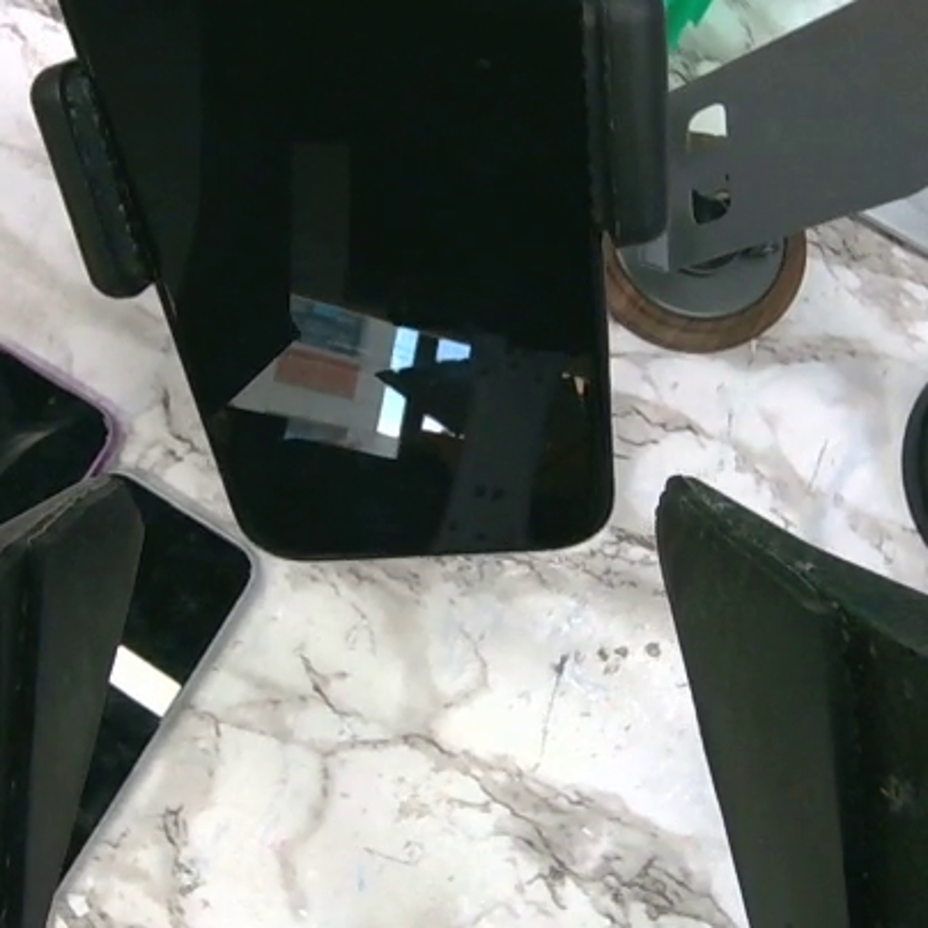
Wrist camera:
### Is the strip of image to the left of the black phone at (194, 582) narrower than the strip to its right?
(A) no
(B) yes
B

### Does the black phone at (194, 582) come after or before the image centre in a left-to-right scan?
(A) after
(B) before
B

